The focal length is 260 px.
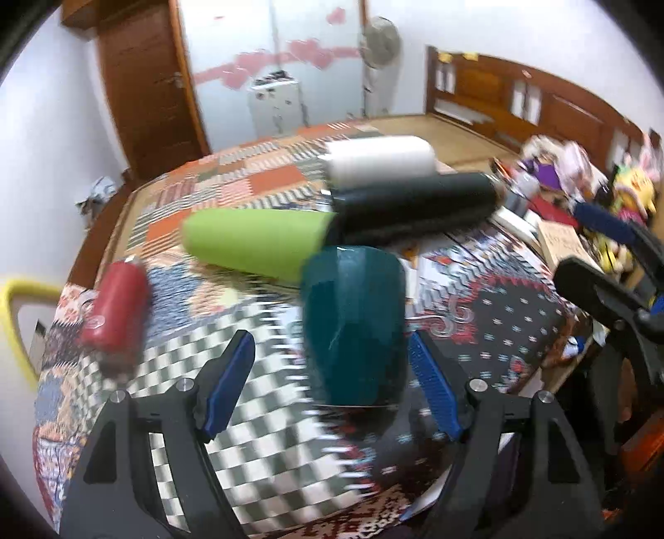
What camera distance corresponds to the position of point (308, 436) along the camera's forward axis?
0.140 metres

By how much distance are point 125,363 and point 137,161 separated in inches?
109.19

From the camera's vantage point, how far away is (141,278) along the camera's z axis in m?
0.217

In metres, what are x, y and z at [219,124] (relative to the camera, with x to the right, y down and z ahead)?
(-0.899, -1.138, 1.658)

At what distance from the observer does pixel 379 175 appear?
0.866ft

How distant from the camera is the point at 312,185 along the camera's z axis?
2.459ft

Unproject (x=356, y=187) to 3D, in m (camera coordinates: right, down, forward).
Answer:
(0.022, -0.074, 0.231)

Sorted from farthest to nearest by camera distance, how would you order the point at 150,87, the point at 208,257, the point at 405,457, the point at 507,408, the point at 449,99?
1. the point at 150,87
2. the point at 449,99
3. the point at 208,257
4. the point at 405,457
5. the point at 507,408

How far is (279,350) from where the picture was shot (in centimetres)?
18.9

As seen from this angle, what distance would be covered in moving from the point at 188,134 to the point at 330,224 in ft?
8.625

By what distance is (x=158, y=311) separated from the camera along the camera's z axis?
0.751 ft

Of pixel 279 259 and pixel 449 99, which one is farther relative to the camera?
pixel 449 99

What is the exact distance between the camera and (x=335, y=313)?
11.9cm

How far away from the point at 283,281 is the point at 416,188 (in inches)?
6.16

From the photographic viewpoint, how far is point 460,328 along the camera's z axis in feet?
0.600

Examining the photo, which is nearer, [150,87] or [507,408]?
[507,408]

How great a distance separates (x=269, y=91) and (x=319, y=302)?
68.84 inches
